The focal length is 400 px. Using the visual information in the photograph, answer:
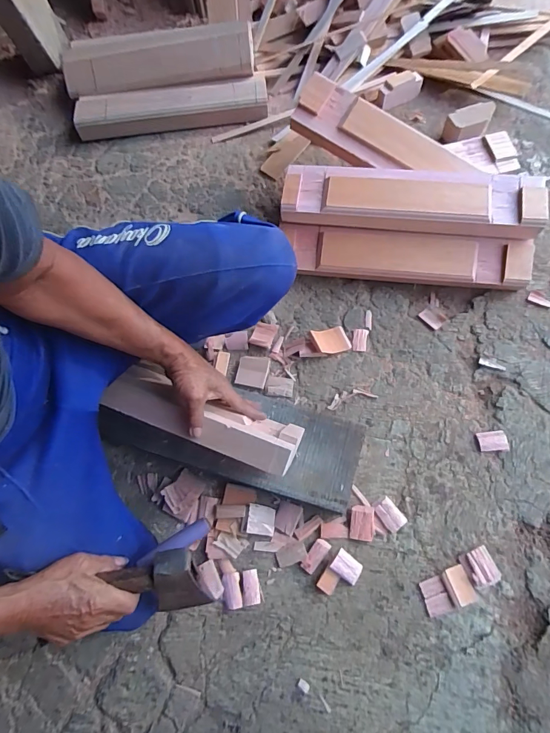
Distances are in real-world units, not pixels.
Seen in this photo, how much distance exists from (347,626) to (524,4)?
1.542 metres

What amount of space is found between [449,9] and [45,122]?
44.01 inches

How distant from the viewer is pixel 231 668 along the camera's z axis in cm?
60.8

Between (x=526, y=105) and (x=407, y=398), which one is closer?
(x=407, y=398)

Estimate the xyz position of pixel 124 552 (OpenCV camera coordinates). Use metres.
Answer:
(-0.209, 0.258, 0.552)

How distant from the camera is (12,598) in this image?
1.444 feet

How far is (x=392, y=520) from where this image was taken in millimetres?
664

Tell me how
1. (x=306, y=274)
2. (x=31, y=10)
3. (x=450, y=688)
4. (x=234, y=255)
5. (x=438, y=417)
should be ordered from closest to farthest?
(x=234, y=255), (x=450, y=688), (x=438, y=417), (x=306, y=274), (x=31, y=10)

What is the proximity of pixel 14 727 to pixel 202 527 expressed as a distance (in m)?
0.435

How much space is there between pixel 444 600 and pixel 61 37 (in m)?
1.611

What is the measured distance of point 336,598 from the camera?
0.634m

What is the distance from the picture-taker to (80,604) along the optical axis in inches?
18.30

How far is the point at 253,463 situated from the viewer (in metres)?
0.557

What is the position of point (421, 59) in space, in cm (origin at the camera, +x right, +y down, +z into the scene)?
(37.8, -79.3, 102.6)

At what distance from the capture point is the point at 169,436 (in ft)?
2.251

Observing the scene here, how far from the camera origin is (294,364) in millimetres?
790

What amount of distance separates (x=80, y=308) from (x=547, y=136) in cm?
113.0

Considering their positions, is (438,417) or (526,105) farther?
(526,105)

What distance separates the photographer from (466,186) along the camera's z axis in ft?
2.501

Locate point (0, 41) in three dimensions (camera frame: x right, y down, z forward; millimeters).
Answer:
(-810, -961, 1174)

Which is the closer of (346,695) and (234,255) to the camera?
(234,255)

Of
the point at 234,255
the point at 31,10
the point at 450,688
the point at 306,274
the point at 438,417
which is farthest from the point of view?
the point at 31,10

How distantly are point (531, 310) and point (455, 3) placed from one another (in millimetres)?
857
